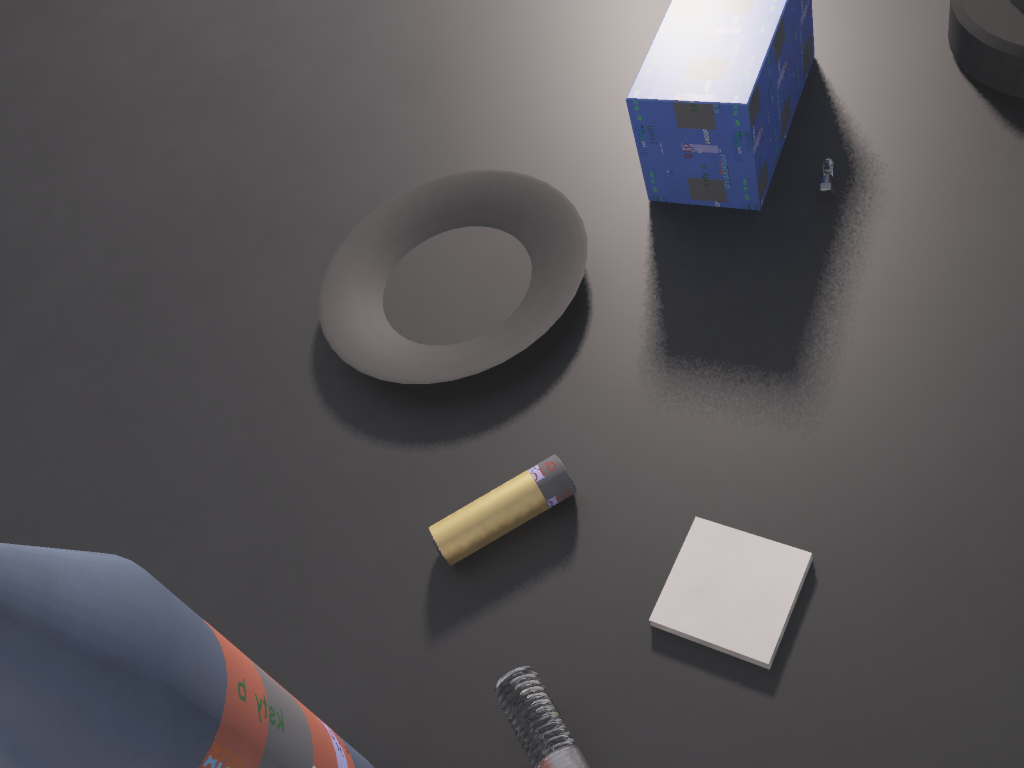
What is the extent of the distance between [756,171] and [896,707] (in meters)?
0.284

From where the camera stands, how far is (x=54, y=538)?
59.4 cm

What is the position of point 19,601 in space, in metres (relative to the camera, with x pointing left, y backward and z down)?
(0.127, -0.278, 0.056)

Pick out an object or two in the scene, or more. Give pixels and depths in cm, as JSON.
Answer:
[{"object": "box", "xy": [719, 98], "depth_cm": 54.8}, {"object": "tile", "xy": [732, 591], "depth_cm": 46.6}]

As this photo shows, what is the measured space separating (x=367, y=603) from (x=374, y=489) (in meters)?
0.064

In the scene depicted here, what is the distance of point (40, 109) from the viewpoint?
86.5cm

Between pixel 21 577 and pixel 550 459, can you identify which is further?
pixel 550 459

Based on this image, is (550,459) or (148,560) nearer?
(550,459)

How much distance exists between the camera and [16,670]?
0.276 m

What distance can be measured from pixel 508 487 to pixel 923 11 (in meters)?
0.402

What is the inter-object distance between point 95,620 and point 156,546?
0.289 m

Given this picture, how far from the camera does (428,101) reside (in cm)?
73.7

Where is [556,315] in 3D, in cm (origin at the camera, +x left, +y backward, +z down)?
(-2.3, -57.1, -3.6)

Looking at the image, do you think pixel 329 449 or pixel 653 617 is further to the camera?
pixel 329 449

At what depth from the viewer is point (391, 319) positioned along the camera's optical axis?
619 mm

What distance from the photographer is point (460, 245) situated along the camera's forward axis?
0.640 metres

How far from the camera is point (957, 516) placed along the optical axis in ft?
1.528

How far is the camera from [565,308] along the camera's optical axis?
572 millimetres
